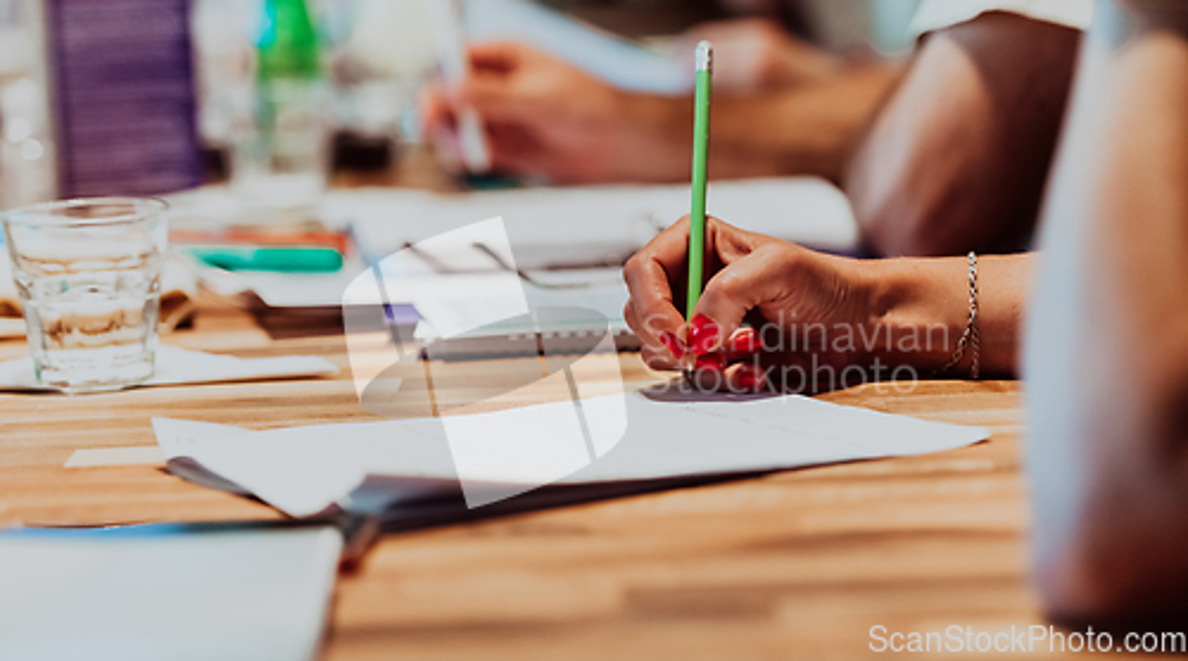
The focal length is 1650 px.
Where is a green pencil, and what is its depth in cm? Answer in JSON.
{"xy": [699, 172], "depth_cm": 63.5}
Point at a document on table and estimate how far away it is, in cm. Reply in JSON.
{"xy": [633, 462], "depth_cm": 56.9}
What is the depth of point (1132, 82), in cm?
50.2
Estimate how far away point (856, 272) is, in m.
0.676
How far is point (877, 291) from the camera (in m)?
0.681
